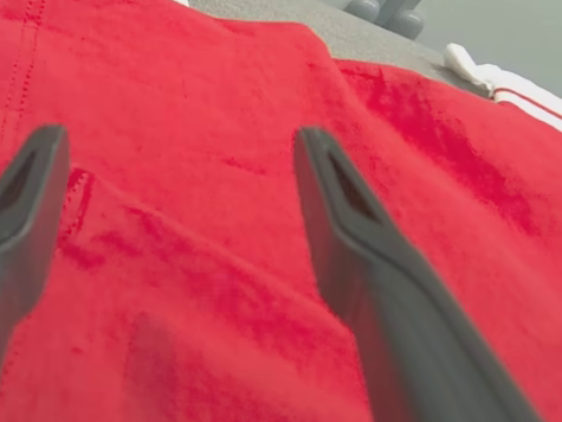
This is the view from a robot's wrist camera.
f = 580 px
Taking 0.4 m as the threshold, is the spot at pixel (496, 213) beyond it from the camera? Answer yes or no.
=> no
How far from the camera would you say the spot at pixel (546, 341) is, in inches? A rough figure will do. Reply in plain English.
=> The distance from the camera to the spot at pixel (546, 341) is 8 in.
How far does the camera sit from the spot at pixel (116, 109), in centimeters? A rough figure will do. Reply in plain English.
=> From where the picture was taken, the spot at pixel (116, 109) is about 18 cm away.
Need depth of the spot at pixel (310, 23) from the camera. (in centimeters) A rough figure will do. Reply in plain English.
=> The depth of the spot at pixel (310, 23) is 31 cm.
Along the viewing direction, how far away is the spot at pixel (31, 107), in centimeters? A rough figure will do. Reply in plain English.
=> The range from the camera to the spot at pixel (31, 107) is 16 cm.
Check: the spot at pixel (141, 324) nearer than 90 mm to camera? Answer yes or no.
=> no
